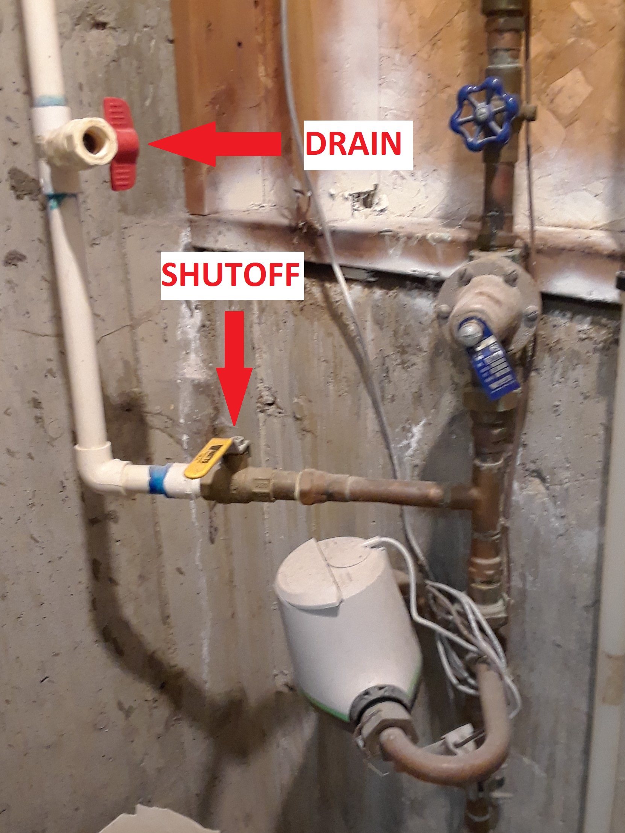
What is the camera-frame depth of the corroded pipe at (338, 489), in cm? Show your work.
Opposite edges: (200, 483), (474, 489)
Real size parallel to the image plane ≈ 24.9 cm
Apparent size = √((474 − 200)² + (489 − 483)²) = 274 px
Focal length ≈ 840 px
Depth = focal length × real size / apparent size = 840 × 24.9 / 274 = 76.3 cm
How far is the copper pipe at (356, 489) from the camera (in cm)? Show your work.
Opposite edges: (200, 482), (475, 498)
Real size parallel to the image plane ≈ 25.0 cm
Apparent size = √((475 − 200)² + (498 − 482)²) = 275 px
Depth = focal length × real size / apparent size = 840 × 25.0 / 275 = 76.4 cm
